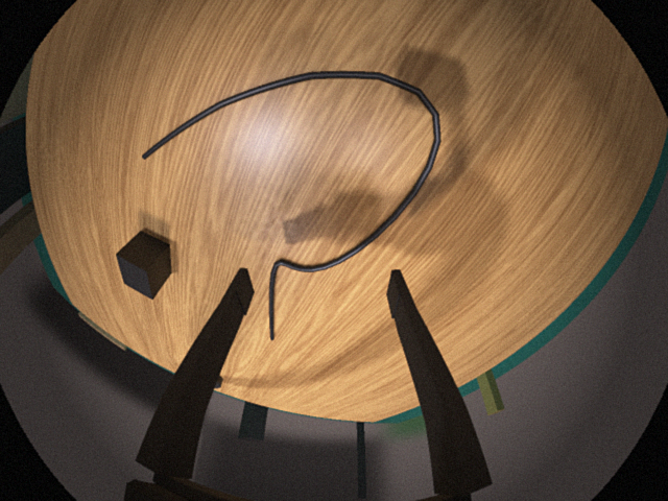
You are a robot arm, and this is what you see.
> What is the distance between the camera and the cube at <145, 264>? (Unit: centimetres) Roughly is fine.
I'd estimate 15 centimetres.
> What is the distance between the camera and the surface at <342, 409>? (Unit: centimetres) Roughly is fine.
I'd estimate 47 centimetres.
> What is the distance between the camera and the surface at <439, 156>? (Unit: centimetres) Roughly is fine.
I'd estimate 13 centimetres.
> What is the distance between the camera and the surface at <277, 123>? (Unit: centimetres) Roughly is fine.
I'd estimate 13 centimetres.
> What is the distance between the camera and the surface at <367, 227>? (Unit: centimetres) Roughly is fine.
I'd estimate 17 centimetres.
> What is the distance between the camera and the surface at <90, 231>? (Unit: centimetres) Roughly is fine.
I'd estimate 17 centimetres.
